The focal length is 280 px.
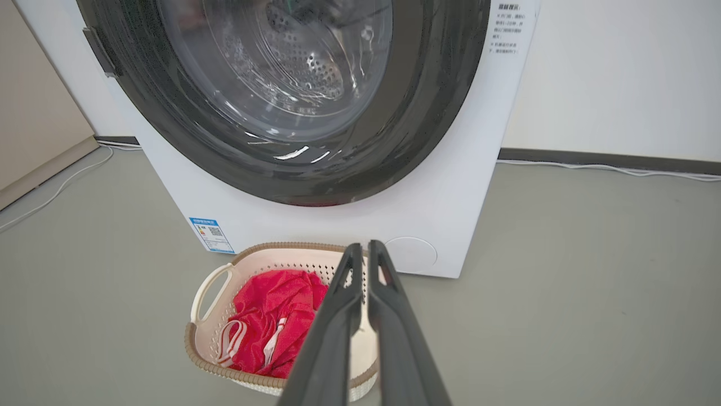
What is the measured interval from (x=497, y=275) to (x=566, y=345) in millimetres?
168

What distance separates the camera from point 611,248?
2.015ft

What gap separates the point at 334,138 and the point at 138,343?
57.4 centimetres

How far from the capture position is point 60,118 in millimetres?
971

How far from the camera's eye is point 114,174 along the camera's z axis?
3.351 ft

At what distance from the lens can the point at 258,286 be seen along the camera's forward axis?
1.666 ft

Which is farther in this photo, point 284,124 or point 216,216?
point 216,216

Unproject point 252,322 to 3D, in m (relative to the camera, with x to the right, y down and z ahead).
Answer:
(-0.183, 0.207, 0.466)

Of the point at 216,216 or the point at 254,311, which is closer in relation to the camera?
the point at 254,311

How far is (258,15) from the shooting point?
0.356 m

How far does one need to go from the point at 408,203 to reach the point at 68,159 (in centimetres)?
140.3

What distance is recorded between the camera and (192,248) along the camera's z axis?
0.717 m

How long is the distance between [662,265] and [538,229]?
0.253m

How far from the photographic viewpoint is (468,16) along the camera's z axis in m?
0.258

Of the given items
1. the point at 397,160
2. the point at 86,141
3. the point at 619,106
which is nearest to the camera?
the point at 397,160

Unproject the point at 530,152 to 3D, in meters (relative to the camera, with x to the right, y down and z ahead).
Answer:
(0.534, -0.153, 0.853)

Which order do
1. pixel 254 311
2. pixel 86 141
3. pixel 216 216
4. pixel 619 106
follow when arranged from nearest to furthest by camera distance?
pixel 254 311 → pixel 216 216 → pixel 619 106 → pixel 86 141

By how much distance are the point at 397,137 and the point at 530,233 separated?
507 mm

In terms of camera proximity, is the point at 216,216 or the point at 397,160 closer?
the point at 397,160

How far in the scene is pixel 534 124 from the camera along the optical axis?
0.797 meters

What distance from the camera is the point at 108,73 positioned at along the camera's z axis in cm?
36.8

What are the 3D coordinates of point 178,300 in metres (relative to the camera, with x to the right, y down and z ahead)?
(-0.406, 0.221, 0.607)

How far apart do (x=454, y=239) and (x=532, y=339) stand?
229mm
